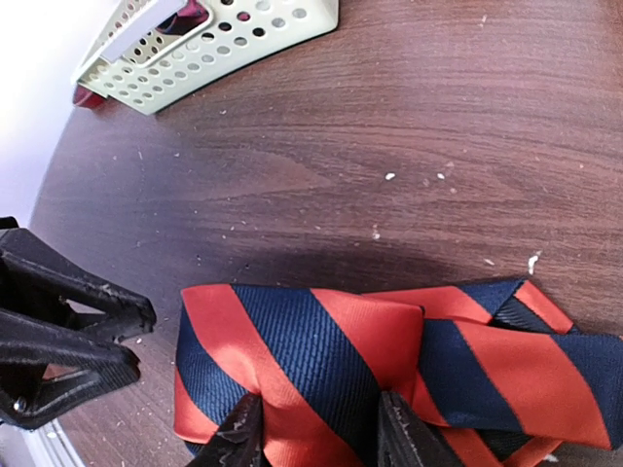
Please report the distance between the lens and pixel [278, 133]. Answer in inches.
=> 6.8 inches.
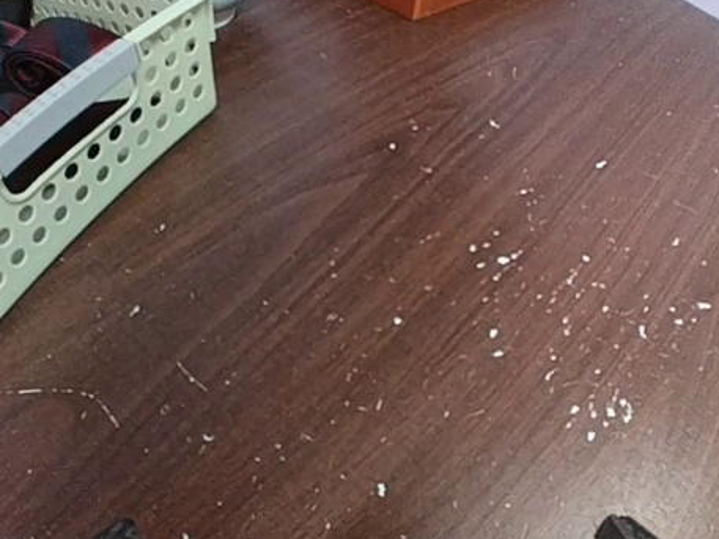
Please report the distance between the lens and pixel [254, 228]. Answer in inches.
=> 9.9 inches.
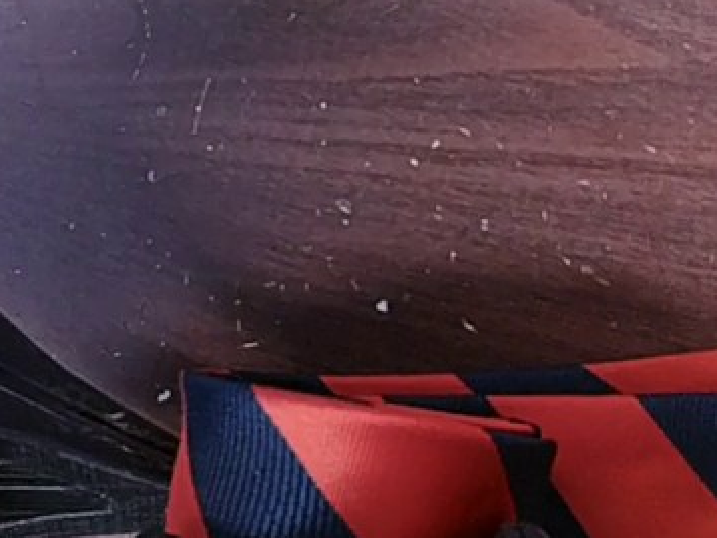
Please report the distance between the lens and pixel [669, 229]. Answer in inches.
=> 5.2 inches.
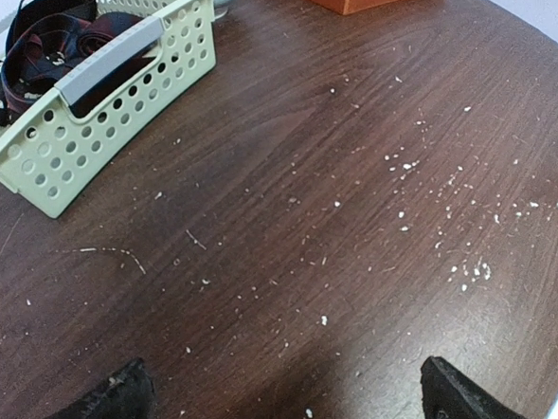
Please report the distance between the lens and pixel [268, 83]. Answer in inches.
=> 10.1 inches.
